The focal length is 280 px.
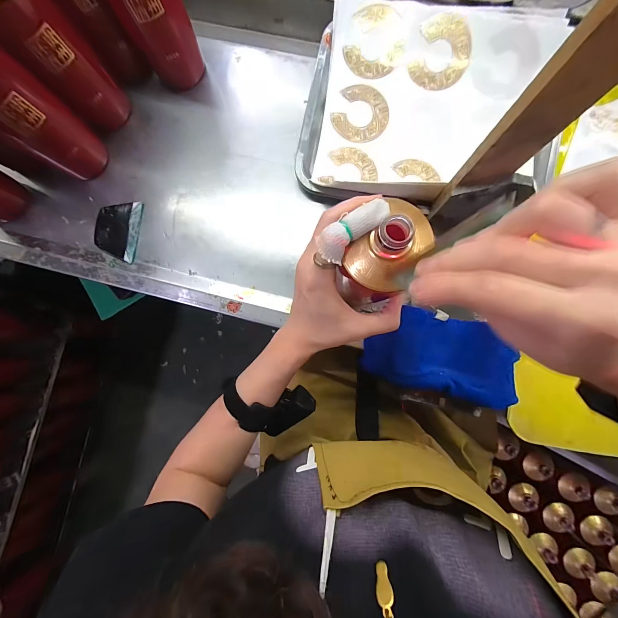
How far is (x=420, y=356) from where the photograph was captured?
34.6 cm

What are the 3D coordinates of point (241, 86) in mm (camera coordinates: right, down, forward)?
(-105, -345, 435)

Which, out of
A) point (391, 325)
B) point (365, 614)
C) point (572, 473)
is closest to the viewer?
point (365, 614)

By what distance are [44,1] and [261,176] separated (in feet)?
0.943

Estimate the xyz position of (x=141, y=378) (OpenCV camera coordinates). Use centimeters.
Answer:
(-63.1, 26.1, 105.9)

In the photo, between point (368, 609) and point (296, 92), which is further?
point (296, 92)

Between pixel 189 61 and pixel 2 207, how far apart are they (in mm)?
365

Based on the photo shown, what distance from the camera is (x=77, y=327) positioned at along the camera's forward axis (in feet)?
2.833

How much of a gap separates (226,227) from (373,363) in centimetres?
28.6

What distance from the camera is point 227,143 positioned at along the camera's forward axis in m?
0.430

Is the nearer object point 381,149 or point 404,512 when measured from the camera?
point 404,512

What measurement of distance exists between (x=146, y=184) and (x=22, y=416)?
0.777 meters

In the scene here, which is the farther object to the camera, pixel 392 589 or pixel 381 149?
pixel 381 149

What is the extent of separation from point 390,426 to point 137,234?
467 millimetres

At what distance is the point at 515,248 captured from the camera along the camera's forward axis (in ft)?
0.434

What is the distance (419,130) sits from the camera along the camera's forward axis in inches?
16.09

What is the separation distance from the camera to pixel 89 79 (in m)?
0.380

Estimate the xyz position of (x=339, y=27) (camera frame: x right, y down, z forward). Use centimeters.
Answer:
(4.3, -39.9, 39.9)

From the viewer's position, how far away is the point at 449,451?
0.422 meters

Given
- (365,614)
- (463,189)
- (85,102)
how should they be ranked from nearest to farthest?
(365,614)
(463,189)
(85,102)

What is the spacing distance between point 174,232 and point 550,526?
1.147m

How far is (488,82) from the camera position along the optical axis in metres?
0.395

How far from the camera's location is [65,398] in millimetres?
850
